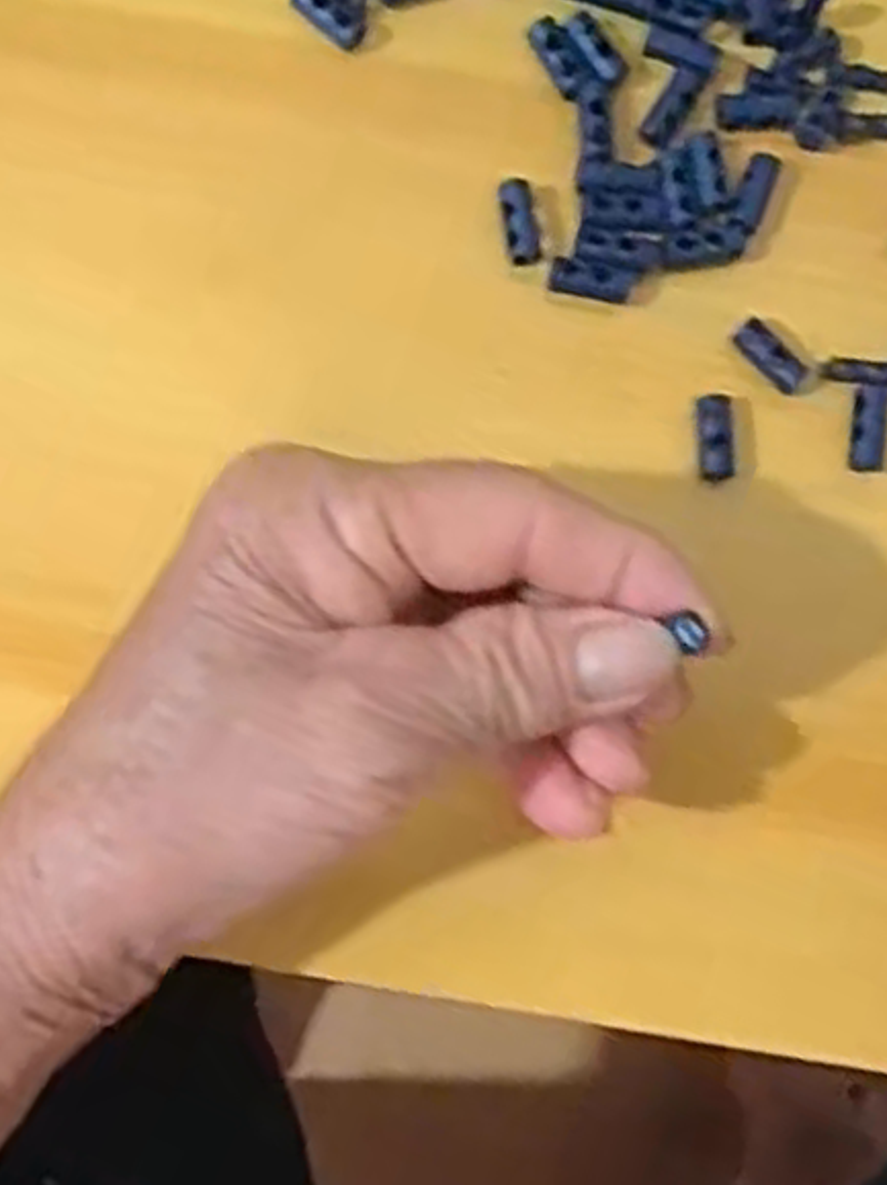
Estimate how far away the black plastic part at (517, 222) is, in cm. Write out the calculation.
Edge pixels: (512, 177), (528, 267)
Real size: about 2.0 cm
Size in the image = sqrt((528 - 512)^2 + (267 - 177)^2) = 91 px
Focal length: about 1350 px
Distance = focal length * real size / size in the image = 1350 * 2.0 / 91 = 29.7 cm
